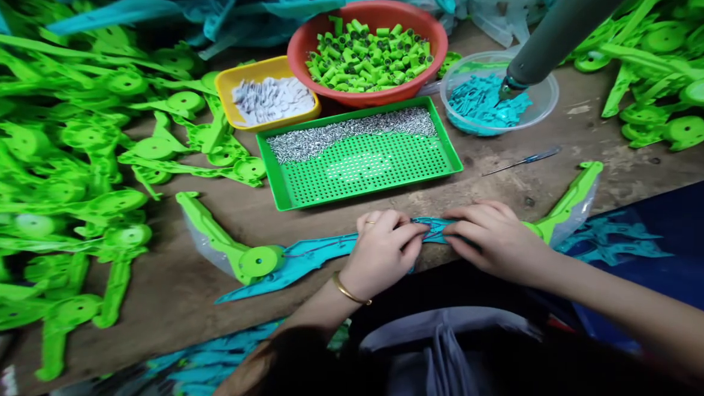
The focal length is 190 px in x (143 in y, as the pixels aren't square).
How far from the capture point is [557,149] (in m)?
0.21

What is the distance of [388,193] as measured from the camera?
276 millimetres

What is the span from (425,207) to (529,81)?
0.664 ft

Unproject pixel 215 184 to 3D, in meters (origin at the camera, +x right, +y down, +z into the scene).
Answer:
(-0.194, -0.027, 0.352)

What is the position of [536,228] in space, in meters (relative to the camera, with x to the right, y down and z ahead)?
(0.227, 0.052, 0.193)

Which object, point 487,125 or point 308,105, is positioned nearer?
point 487,125

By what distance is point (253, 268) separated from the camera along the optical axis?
0.931 ft

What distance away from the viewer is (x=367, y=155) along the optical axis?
278 millimetres

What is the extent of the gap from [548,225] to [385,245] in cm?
20.9

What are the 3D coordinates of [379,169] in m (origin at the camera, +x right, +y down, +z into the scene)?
(0.040, -0.053, 0.271)

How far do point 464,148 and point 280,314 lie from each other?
40.1 centimetres

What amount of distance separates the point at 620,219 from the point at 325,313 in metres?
1.05

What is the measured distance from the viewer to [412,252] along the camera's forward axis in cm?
21.5

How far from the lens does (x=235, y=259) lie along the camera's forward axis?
0.961ft

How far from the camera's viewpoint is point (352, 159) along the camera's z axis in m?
0.28

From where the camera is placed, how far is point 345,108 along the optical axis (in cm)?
29.6

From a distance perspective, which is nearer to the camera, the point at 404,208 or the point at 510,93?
the point at 510,93

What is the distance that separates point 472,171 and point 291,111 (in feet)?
0.94

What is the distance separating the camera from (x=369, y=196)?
283 mm

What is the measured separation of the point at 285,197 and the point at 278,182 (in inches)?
1.13

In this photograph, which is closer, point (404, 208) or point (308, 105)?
point (404, 208)
